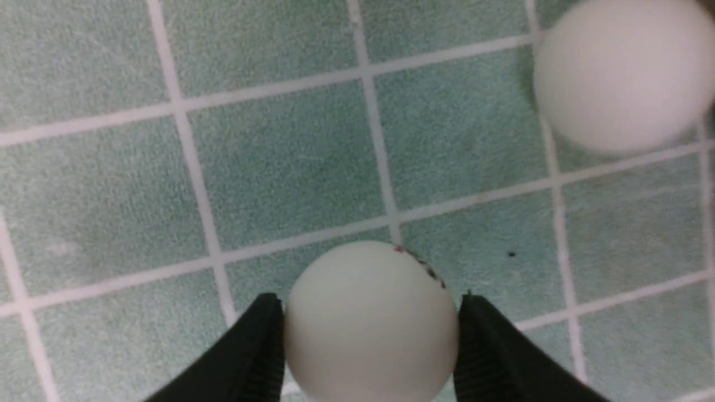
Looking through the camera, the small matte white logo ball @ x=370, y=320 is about 10 cm away.
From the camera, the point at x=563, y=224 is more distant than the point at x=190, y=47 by 2 cm.
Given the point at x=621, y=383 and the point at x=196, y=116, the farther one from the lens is the point at x=621, y=383.
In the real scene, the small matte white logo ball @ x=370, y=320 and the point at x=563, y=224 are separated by 8 cm, point to point.
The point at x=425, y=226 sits 14 cm from the camera.
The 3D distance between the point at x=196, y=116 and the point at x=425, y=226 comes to 7 cm.
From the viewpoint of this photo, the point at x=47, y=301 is 13 cm away.
